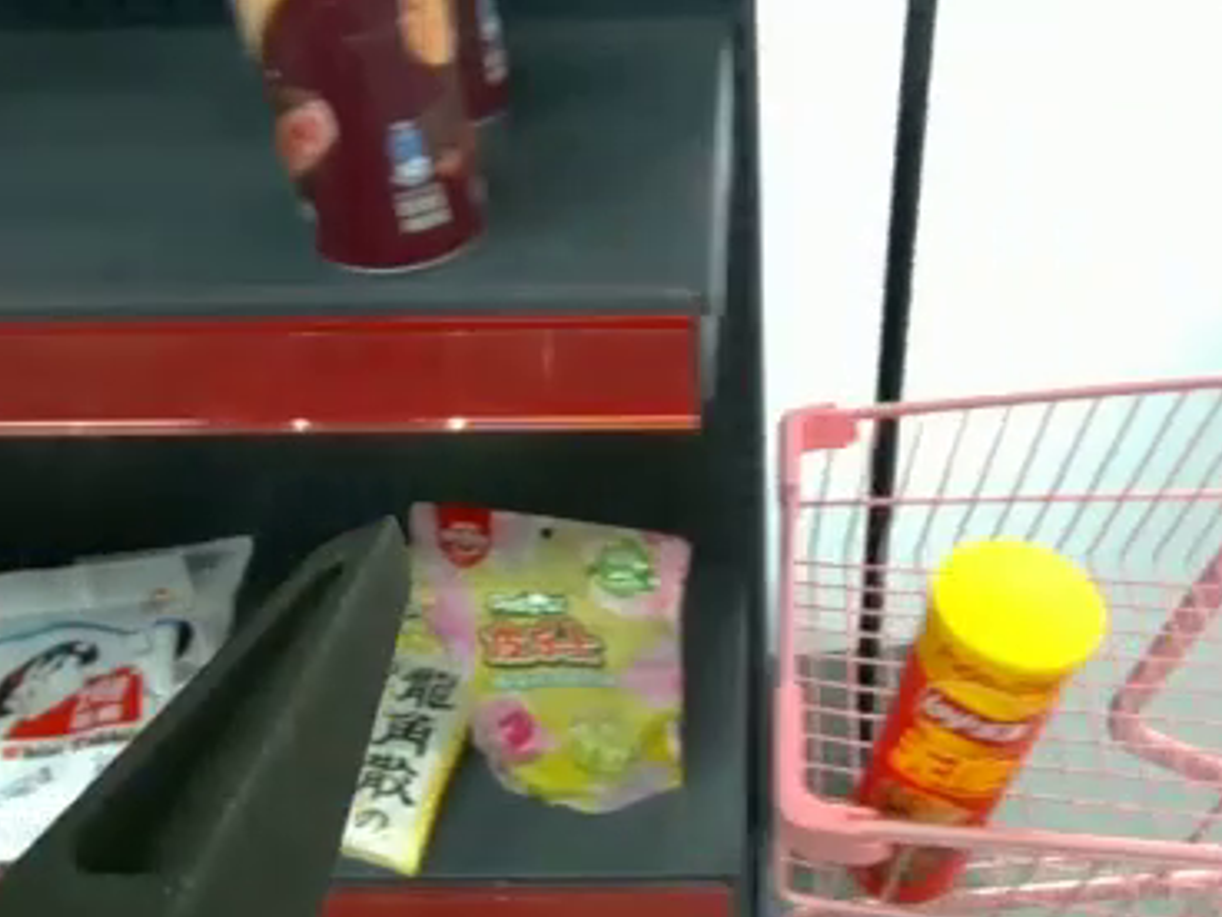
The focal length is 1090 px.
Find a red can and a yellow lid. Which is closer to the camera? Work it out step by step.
Red can: at (376, 131), depth ~ 35.6 cm
Yellow lid: at (1017, 599), depth ~ 43.3 cm
Comparison: 35.6 < 43.3
Closer to the camera: red can
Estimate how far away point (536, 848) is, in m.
0.705
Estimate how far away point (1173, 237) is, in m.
2.222
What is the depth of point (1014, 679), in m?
0.419
